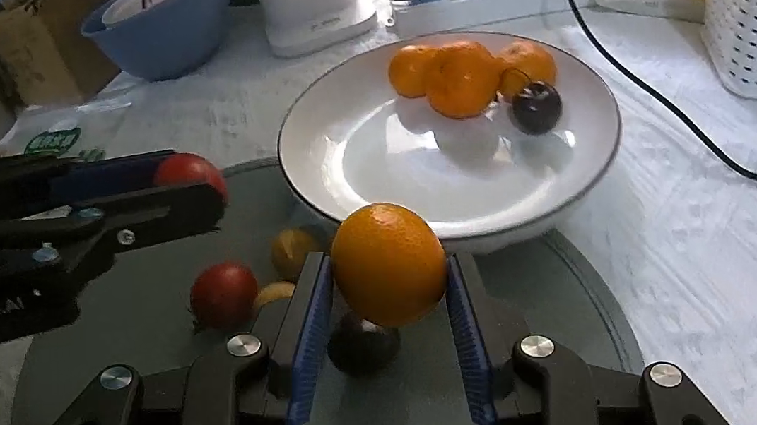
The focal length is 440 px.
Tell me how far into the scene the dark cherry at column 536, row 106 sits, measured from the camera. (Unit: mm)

213 millimeters

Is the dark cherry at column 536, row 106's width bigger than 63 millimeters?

no

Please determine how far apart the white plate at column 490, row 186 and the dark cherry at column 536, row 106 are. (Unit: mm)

49 millimeters

